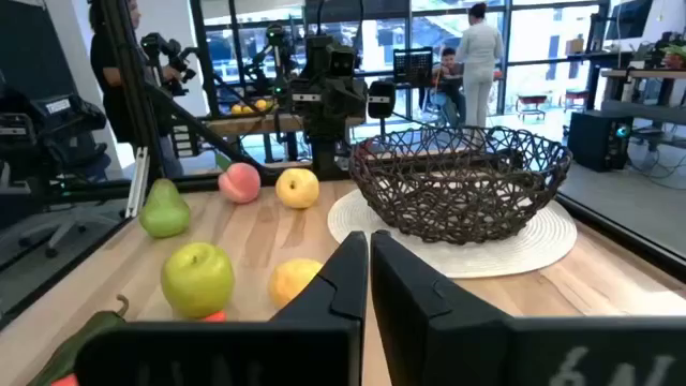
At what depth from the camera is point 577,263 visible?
1.307ft

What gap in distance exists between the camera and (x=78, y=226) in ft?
8.417

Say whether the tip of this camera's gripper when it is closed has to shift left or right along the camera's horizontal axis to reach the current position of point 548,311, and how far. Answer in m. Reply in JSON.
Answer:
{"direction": "right", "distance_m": 0.188}

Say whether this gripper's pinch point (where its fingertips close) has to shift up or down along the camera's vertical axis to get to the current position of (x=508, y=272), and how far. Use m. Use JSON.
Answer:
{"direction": "down", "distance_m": 0.070}

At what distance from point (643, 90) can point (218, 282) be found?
356.6 cm

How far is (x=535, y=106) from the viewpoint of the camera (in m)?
3.983

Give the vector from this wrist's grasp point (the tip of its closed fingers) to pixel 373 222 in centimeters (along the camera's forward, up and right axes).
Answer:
(41.9, -2.5, 4.0)

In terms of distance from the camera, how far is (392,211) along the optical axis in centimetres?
46.0

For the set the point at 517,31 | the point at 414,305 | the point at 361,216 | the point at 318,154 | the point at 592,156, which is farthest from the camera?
the point at 517,31

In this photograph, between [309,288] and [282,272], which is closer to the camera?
[309,288]

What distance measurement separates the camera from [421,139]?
68.1cm

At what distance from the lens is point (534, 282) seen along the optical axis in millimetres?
371

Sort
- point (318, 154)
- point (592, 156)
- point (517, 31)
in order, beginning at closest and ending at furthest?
point (318, 154)
point (592, 156)
point (517, 31)

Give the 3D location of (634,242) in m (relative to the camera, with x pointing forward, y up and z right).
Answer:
(0.415, -0.059, 0.354)

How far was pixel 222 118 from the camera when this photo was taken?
1.562 meters

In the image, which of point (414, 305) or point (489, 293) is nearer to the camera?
point (414, 305)

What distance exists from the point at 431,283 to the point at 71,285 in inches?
20.25

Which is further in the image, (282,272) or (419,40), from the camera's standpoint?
(419,40)

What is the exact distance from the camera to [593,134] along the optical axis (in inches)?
114.06

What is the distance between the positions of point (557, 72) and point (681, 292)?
4.342 metres

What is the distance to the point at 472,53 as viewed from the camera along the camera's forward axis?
3.253 metres

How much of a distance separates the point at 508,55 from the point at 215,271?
14.330 feet

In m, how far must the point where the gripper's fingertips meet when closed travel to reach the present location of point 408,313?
0.043

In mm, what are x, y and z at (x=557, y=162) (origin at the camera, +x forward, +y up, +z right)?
(436, 39, 274)

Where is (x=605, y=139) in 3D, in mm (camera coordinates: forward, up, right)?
(2806, 435, 2156)

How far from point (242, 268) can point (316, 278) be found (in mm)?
398

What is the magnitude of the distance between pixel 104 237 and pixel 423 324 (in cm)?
63.6
